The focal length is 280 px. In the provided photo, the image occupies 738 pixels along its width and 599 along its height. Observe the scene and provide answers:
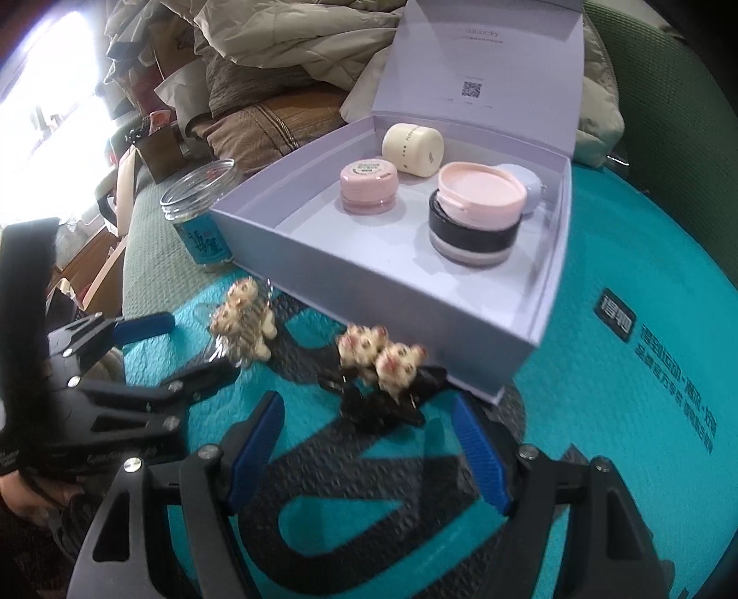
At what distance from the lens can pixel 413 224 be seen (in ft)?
0.694

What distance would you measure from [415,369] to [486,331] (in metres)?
0.034

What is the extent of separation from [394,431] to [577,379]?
112 mm

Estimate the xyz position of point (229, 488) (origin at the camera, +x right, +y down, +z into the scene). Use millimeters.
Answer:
(-38, 47, 62)

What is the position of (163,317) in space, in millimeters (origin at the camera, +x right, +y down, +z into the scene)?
(-152, -1, 175)

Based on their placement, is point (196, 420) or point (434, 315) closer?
point (434, 315)

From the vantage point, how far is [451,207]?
0.151 metres

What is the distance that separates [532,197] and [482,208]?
0.299ft

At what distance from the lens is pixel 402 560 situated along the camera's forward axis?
96 mm

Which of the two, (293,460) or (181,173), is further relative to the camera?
(181,173)

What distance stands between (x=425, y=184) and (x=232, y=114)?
1.048ft

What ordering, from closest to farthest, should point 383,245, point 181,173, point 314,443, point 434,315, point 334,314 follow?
point 434,315, point 314,443, point 334,314, point 383,245, point 181,173

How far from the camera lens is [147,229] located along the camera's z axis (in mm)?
316

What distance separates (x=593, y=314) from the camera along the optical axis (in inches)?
5.94

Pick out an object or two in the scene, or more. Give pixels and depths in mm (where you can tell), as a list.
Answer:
- open box [369, 300]: 131 mm
- black clip [369, 407]: 121 mm
- teal mailer [622, 258]

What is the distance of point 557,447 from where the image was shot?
0.113m

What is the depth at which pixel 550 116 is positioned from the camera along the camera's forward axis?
16.6 cm

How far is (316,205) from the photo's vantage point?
0.797 ft
